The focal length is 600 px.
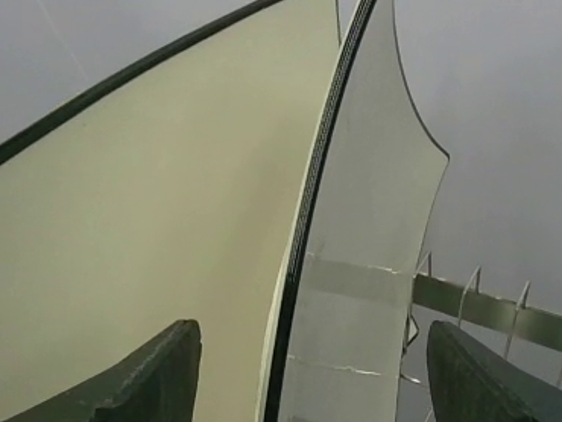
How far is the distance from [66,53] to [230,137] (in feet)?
1.266

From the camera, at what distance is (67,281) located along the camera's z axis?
7.03 inches

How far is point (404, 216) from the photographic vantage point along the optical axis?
0.949 feet

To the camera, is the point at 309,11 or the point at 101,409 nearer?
the point at 101,409

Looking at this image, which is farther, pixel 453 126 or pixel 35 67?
pixel 35 67

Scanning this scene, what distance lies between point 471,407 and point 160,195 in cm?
13.5

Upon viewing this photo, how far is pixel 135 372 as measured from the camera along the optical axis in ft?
0.344

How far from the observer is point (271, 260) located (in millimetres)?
255

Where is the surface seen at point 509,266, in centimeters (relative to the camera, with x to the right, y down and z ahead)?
(19.1, 4.6, 48.2)

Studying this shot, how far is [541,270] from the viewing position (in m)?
0.472

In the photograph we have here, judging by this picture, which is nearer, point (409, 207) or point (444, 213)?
point (409, 207)

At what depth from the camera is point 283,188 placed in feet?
0.837

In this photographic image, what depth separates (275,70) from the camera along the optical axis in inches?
9.74

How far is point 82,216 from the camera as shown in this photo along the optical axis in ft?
0.598

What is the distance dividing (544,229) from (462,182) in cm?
7.4

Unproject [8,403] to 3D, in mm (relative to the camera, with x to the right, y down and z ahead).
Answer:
(-75, 53, 164)

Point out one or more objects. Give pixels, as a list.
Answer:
- white plate (366, 266)

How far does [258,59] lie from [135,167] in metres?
0.073
